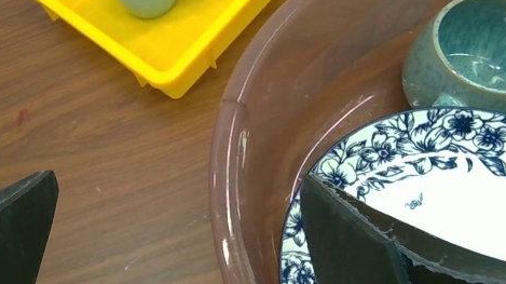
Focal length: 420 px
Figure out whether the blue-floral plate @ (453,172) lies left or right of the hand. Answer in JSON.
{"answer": "right"}
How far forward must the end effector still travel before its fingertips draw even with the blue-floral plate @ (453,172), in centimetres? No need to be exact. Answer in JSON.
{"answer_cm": 7}
